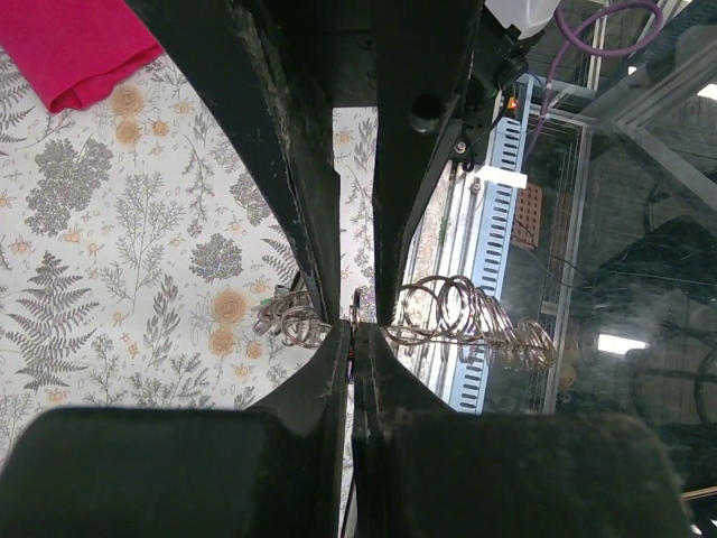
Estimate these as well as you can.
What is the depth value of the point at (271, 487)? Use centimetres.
approx. 3.9 centimetres

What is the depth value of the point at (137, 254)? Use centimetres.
approx. 51.0 centimetres

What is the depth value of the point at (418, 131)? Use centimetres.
approx. 9.8 centimetres

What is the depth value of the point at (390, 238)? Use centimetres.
approx. 12.1 centimetres

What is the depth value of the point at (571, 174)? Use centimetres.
approx. 56.6 centimetres

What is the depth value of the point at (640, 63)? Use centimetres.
approx. 60.0 centimetres

